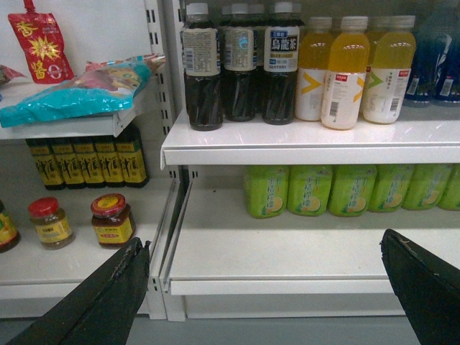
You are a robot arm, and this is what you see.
Input: how far is the teal packet at [72, 90] away from the gripper tips
Output: Around 0.450m
